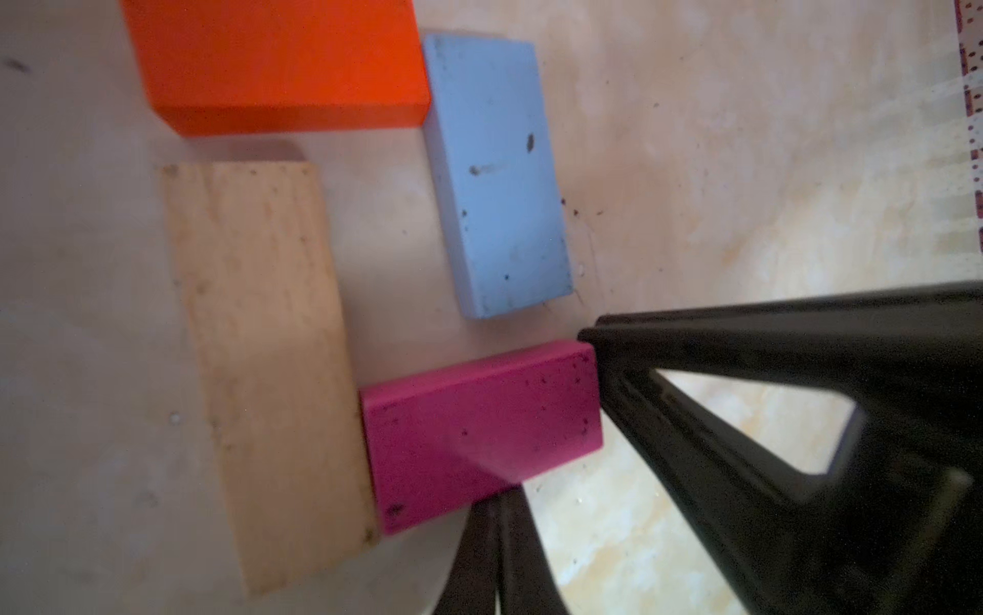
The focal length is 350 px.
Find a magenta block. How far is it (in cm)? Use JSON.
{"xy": [478, 430], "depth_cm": 8.1}
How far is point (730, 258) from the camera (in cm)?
14.1
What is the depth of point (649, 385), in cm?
9.1
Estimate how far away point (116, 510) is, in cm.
6.7
